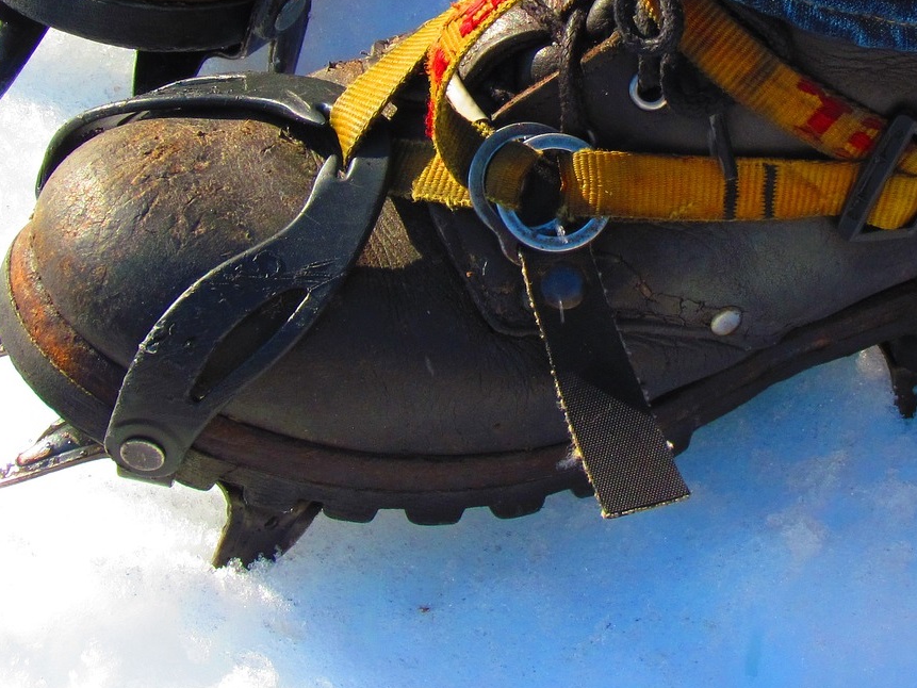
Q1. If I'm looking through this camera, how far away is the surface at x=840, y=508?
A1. about 24.9 in

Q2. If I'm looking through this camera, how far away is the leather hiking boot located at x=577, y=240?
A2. about 22.5 in

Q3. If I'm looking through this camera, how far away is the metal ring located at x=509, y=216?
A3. about 22.3 in

